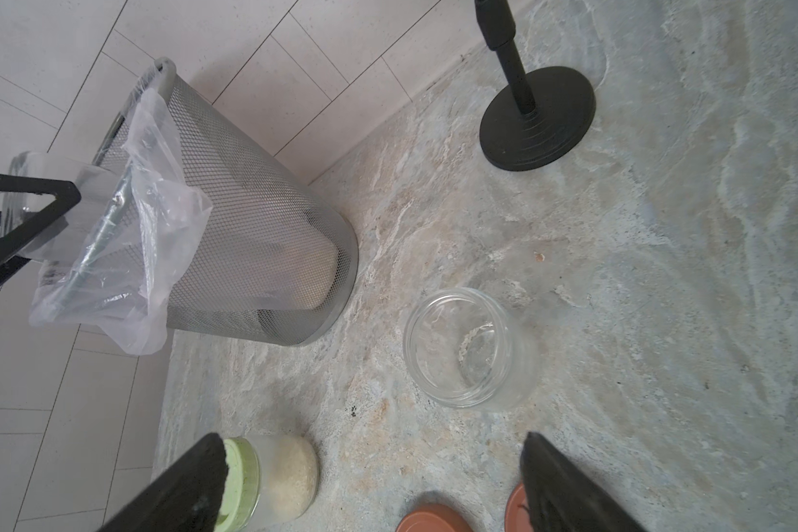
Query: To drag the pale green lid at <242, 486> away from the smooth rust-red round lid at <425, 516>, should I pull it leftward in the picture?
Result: yes
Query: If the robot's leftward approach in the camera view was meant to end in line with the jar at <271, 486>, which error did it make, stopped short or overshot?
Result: stopped short
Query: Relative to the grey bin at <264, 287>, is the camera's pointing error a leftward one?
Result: no
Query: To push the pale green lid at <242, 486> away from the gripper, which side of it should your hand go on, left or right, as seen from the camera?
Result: right
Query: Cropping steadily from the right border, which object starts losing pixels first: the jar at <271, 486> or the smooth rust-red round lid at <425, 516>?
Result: the smooth rust-red round lid
